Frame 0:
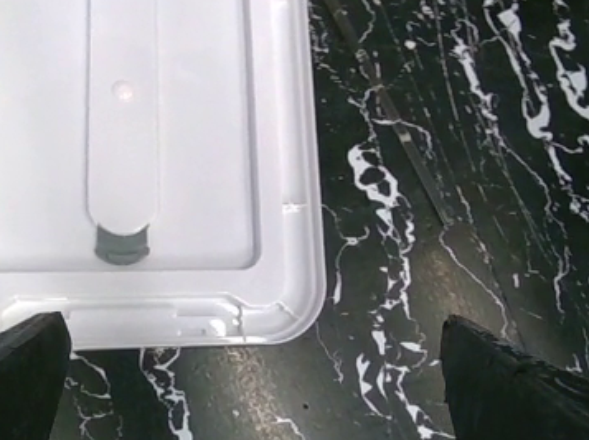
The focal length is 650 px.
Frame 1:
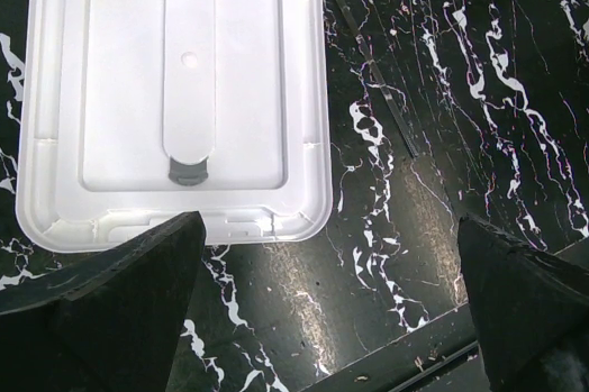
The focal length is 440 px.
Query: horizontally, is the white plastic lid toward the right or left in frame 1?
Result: Left.
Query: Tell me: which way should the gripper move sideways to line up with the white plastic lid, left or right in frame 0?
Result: Left.
